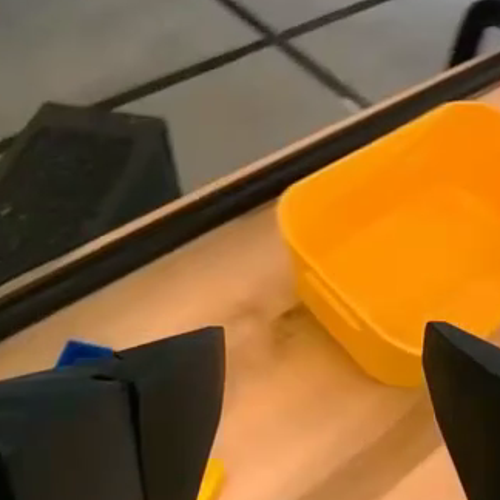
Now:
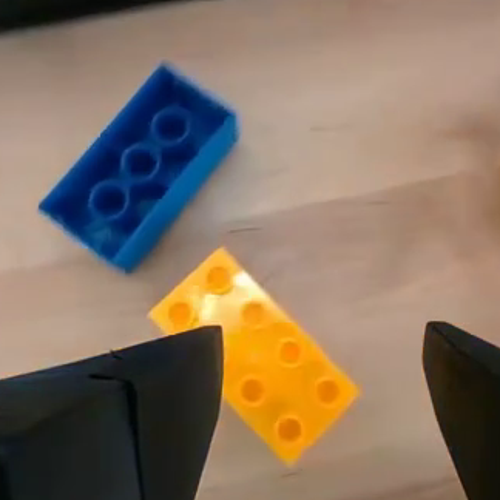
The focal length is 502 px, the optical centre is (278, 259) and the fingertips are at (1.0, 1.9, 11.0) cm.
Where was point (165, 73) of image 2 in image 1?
[72, 343]
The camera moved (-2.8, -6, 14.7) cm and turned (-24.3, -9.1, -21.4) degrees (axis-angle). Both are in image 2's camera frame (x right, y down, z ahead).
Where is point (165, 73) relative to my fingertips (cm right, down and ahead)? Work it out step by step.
Match in image 1: (72, 343)
Lens distortion: small, but the point shifts too little to triangulate reliably
Estimated depth ≈ 17.3 cm
Right of the camera = (x − centre x) × depth / focal length = (165 − 278) × 17.3 / 502 = -3.9 cm
Down from the camera = (y − centre y) × depth / focal length = (73 − 259) × 17.3 / 502 = -6.4 cm
From the fingertips = (right, down, depth) − fingertips = (-3.9, -6.4, 17.3) − (1.0, 1.9, 11.0) = (-4.9, -8.3, 6.3) cm
Between the fingers? no
